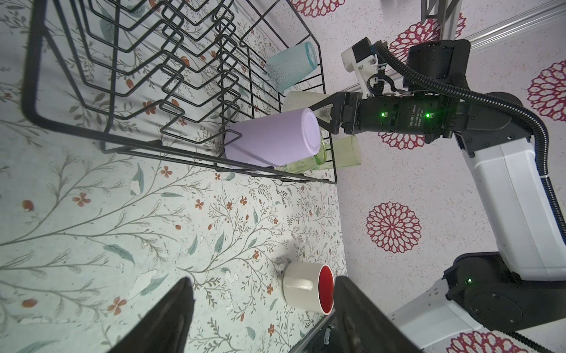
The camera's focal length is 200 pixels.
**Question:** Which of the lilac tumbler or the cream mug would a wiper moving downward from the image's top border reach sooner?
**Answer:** The lilac tumbler.

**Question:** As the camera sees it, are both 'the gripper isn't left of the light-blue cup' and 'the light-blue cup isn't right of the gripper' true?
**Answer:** No.

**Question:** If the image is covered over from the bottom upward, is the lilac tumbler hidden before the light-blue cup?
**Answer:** Yes.

